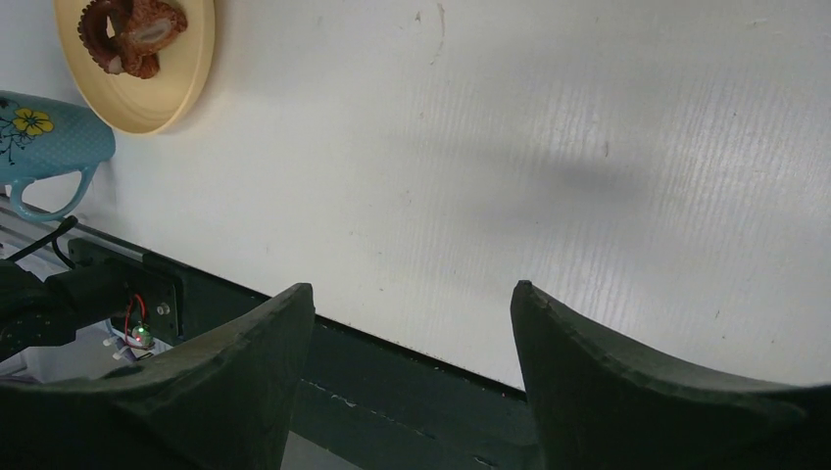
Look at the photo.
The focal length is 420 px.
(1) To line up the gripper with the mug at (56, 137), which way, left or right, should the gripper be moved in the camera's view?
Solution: Left
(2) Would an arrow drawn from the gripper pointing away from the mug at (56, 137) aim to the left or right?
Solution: Right
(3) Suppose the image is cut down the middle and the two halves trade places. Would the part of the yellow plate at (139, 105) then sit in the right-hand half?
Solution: Yes
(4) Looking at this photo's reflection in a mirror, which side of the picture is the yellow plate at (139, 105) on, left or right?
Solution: Right
